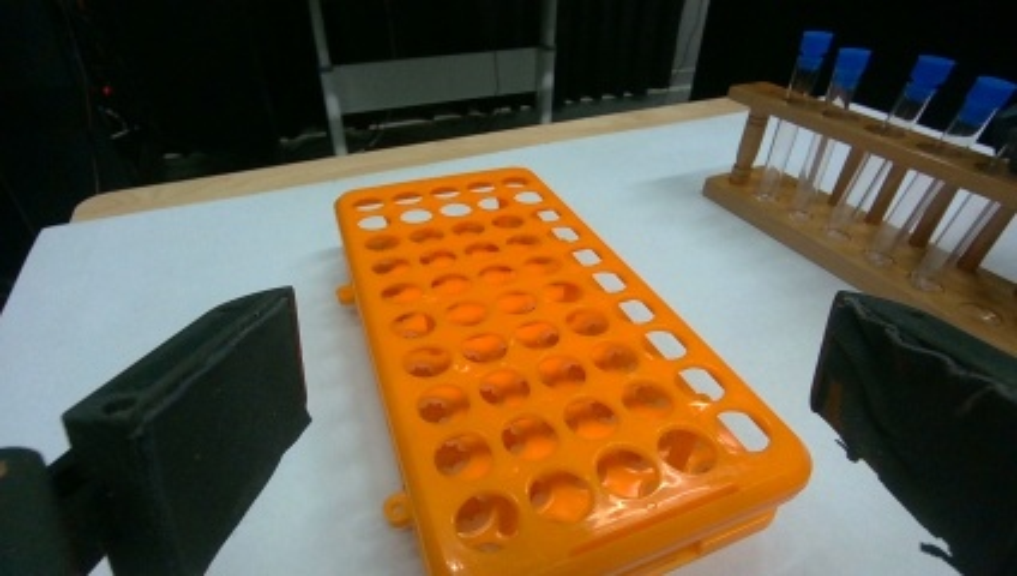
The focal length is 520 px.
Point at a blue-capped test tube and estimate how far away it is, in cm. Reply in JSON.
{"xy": [816, 39], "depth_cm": 32.1}
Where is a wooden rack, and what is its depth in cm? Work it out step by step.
Location: (972, 303)
Edge pixels: (848, 279), (909, 133)
Size in the image = sqrt((909 - 848)^2 + (279 - 133)^2) = 158 px
Real size ≈ 8.9 cm
Distance from the camera = focal length * real size / size in the image = 520 * 8.9 / 158 = 29.3 cm
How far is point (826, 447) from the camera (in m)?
0.226
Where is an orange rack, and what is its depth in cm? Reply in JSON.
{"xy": [598, 459], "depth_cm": 16.3}
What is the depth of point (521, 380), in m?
0.190
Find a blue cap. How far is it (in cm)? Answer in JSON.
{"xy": [989, 92], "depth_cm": 25.5}
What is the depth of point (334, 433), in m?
0.227
